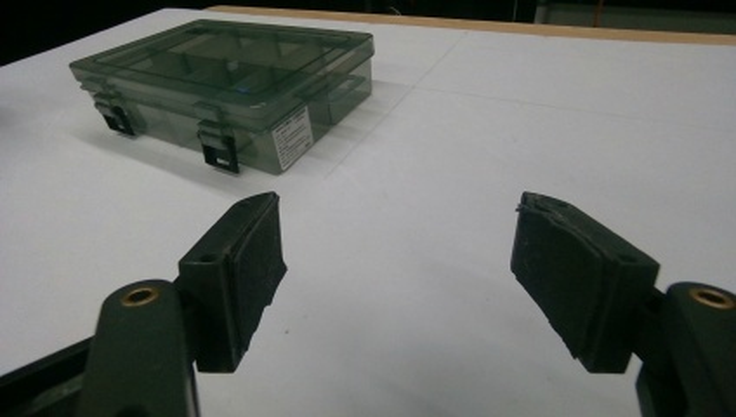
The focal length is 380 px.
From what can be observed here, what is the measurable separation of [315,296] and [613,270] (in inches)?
5.03

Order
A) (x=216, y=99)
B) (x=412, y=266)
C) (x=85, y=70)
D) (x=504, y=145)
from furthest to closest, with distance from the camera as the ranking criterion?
(x=85, y=70) → (x=504, y=145) → (x=216, y=99) → (x=412, y=266)

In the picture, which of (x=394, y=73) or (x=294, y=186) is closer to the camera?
(x=294, y=186)

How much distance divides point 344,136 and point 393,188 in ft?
0.23

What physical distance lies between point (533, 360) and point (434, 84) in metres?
0.24

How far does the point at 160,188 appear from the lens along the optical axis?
24.3cm

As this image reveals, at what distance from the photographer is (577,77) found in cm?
31.2

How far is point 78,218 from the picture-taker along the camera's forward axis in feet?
0.75

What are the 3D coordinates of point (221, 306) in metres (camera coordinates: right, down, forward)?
(-0.027, 0.018, 0.069)

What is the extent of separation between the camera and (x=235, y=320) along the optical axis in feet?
0.24

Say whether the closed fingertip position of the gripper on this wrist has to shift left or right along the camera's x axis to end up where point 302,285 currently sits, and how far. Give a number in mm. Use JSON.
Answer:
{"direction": "left", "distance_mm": 39}

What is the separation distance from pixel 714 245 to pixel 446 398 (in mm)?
149

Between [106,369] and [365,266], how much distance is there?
135mm

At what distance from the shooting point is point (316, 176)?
0.782 feet

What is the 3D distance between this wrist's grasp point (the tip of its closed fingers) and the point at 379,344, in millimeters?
63

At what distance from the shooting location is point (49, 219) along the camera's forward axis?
9.03 inches

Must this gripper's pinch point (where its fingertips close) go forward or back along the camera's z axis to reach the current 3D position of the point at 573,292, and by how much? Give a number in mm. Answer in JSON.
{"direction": "back", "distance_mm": 35}

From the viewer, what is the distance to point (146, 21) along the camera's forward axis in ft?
1.85

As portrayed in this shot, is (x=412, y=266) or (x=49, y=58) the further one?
(x=49, y=58)

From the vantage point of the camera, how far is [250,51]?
0.31 m

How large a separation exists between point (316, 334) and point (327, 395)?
0.084ft

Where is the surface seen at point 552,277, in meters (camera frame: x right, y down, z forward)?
(0.041, 0.015, 0.084)

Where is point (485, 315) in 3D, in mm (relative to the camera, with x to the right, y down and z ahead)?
(50, 45, 158)

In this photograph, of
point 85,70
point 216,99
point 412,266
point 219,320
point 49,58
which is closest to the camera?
point 219,320

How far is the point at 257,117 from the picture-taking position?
0.694ft

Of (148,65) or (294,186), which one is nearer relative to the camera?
(294,186)

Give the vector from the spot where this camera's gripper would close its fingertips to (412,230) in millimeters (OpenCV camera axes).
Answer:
(15, 5, 85)
